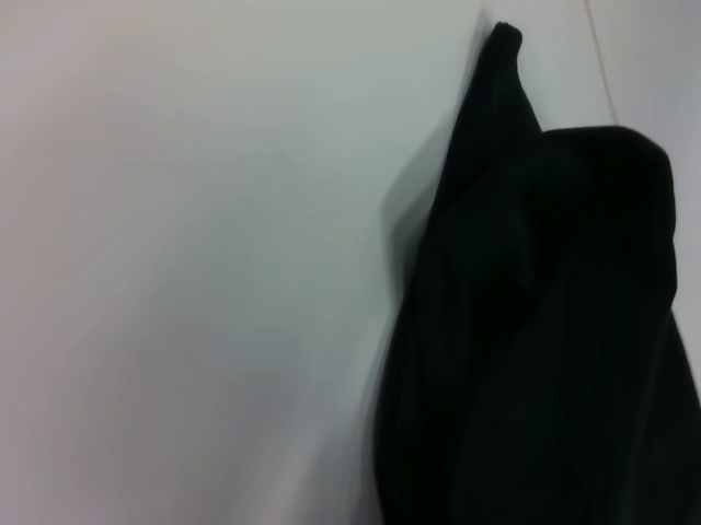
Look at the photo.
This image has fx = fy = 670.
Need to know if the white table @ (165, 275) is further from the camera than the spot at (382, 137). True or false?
False.

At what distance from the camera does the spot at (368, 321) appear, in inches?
It's 7.4 in away.

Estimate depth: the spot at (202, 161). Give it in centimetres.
Maybe 13.6 cm.

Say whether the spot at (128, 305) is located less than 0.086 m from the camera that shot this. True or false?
False.

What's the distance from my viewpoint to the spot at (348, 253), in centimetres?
Close to 17.9 cm.

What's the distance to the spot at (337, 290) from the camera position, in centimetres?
Roughly 17.4 cm.

